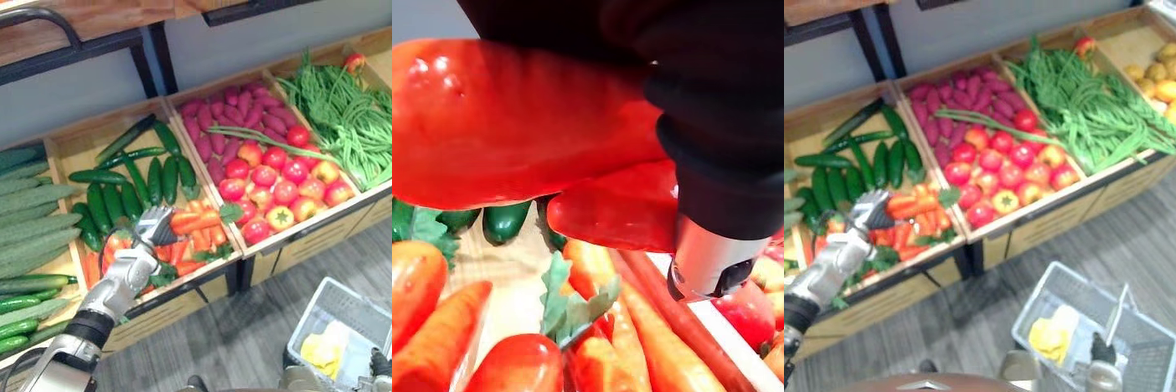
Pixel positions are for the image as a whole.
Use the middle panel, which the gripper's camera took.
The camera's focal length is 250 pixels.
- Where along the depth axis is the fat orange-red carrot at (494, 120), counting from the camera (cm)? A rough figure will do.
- Close to 7 cm.
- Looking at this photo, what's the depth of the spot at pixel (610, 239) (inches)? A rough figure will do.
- About 4 in.
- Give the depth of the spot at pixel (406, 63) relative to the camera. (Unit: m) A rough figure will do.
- About 0.07 m from the camera.
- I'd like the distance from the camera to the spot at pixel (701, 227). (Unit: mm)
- That's 74 mm.
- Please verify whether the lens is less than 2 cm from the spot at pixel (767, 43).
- no
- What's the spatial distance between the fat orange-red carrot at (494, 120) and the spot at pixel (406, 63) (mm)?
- It comes to 25 mm.
